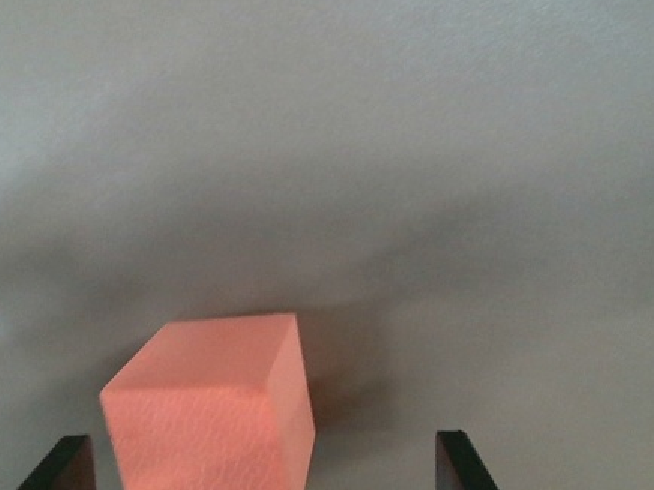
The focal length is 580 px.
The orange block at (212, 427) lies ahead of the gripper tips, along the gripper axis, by 3.1 cm.
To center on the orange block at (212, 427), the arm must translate left.
